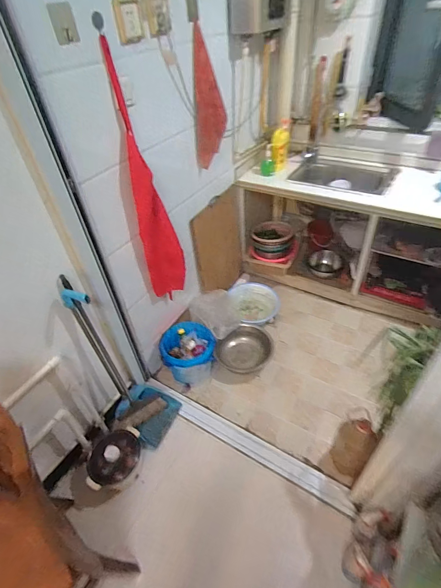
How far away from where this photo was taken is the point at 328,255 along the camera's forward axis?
216.4cm

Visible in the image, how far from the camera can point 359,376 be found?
1661 millimetres

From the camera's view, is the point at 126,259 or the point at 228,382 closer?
the point at 126,259

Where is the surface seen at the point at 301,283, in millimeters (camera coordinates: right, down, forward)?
(540, -72, 2171)

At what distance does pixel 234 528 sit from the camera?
125.0 cm

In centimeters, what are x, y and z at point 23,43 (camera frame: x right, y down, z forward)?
(-51.1, -65.2, 84.7)

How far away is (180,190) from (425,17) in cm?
143.3

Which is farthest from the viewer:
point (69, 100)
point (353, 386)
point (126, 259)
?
point (353, 386)

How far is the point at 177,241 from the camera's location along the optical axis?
1.541 metres

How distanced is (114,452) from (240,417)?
23.97 inches

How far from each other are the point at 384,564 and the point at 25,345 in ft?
4.693

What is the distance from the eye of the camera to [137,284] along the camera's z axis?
1.470m

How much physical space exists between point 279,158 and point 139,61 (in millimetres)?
1005

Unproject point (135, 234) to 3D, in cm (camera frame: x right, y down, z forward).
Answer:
(-35.9, -24.8, 137.0)

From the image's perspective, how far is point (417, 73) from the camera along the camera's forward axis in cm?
173.7

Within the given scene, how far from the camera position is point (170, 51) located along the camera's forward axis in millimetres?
1217

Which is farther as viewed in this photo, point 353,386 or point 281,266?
point 281,266

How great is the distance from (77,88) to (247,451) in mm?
1525

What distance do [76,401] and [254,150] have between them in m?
1.678

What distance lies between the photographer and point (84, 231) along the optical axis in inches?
45.92

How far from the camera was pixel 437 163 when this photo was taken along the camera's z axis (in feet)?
5.785

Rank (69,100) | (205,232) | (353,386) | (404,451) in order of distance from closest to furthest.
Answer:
(404,451), (69,100), (353,386), (205,232)
